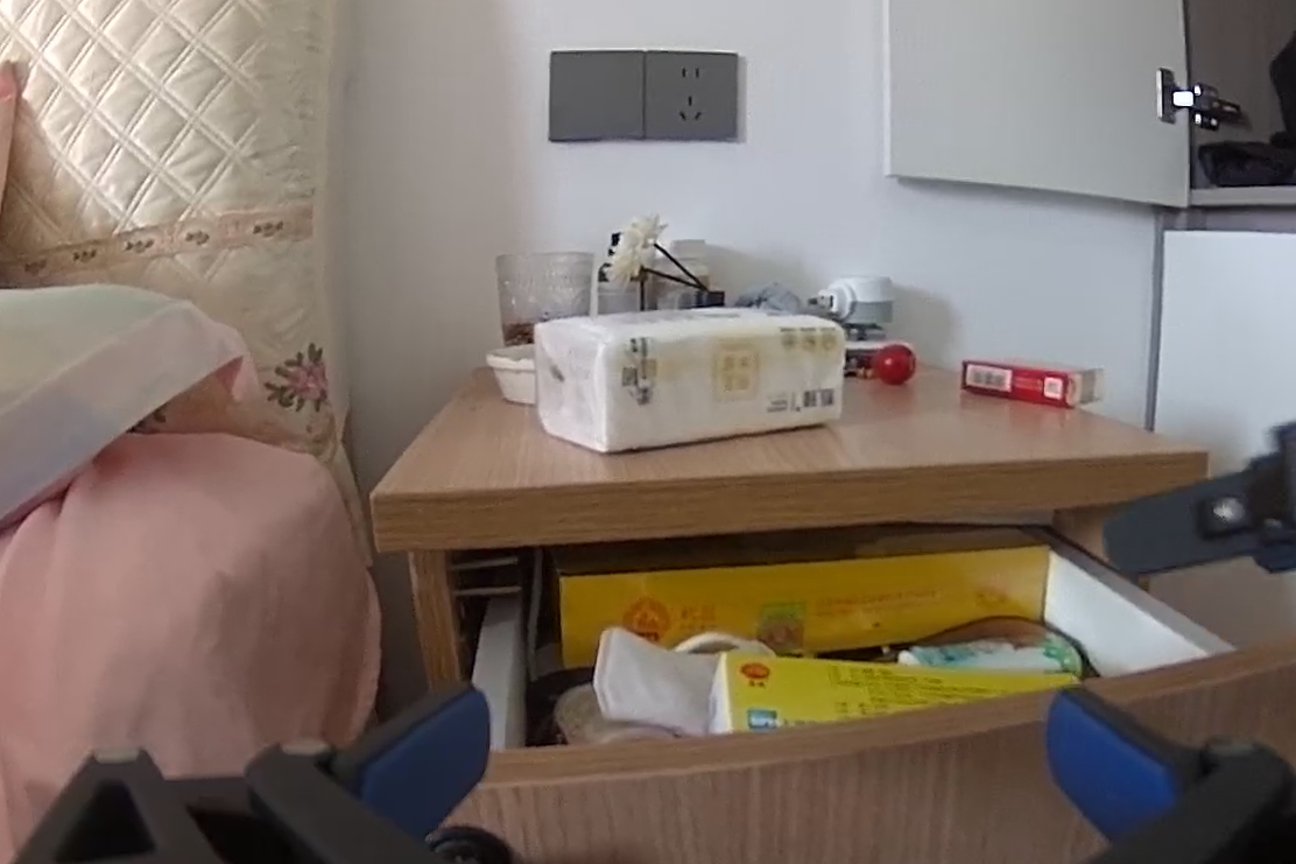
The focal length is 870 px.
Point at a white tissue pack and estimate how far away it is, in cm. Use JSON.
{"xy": [716, 371], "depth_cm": 39.9}
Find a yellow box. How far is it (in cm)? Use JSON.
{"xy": [891, 598], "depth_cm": 44.7}
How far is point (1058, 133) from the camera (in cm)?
78.3
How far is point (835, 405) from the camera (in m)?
0.445
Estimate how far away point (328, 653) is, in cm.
46.7
